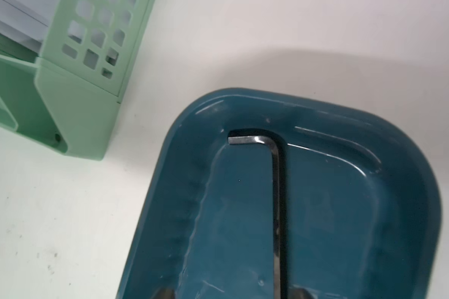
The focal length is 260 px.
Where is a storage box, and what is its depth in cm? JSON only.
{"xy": [429, 206], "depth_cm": 12.7}
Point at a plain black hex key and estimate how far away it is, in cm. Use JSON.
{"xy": [278, 226], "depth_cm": 20.2}
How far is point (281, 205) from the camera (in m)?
0.203
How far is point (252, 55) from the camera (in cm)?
23.7
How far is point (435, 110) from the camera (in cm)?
18.6
